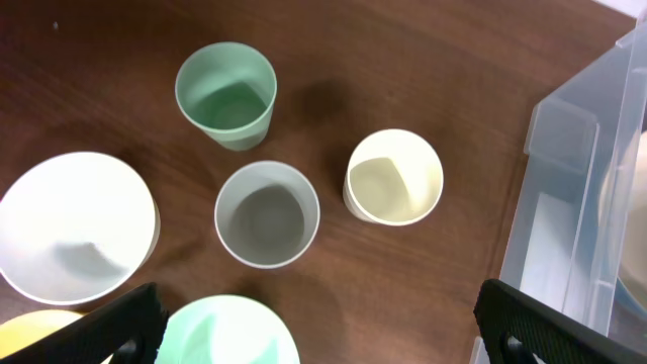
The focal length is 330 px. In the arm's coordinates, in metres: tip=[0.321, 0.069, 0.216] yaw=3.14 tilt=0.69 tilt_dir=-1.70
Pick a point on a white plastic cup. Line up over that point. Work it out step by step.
White plastic cup: pixel (394, 172)
Where the gripper would land: (298, 271)
Offset right in the image ≈ 0.093 m
Offset up in the image ≈ 0.096 m
Image right, in the arm's axes = (cos(yaw), sin(yaw)) = (cos(3.14), sin(3.14)) = (-1.000, 0.002)
Image up, in the arm's axes = (-sin(yaw), cos(yaw)) = (-0.002, -1.000)
Move = offset right × image right + offset up × image up = 0.093 × (-1.000, 0.002) + 0.096 × (-0.002, -1.000) = (-0.093, -0.096) m
New position = tip + move = (0.321, 0.069) + (-0.093, -0.096) = (0.228, -0.027) m
Length of the move = √((-0.093)² + (-0.096)²) = 0.134 m
Lined up to begin with (within 0.02 m)? 0.134 ≥ 0.02, so no
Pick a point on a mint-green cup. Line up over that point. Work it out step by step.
Mint-green cup: pixel (225, 81)
Where the gripper would land: (298, 271)
Offset right in the image ≈ -0.073 m
Offset up in the image ≈ 0.173 m
Image right, in the arm's axes = (cos(yaw), sin(yaw)) = (cos(3.14), sin(3.14)) = (-1.000, 0.002)
Image up, in the arm's axes = (-sin(yaw), cos(yaw)) = (-0.002, -1.000)
Move = offset right × image right + offset up × image up = -0.073 × (-1.000, 0.002) + 0.173 × (-0.002, -1.000) = (0.073, -0.173) m
New position = tip + move = (0.321, 0.069) + (0.073, -0.173) = (0.394, -0.104) m
Length of the move = √(0.073² + (-0.173)²) = 0.188 m
Lined up to begin with (within 0.02 m)? 0.188 ≥ 0.02, so no
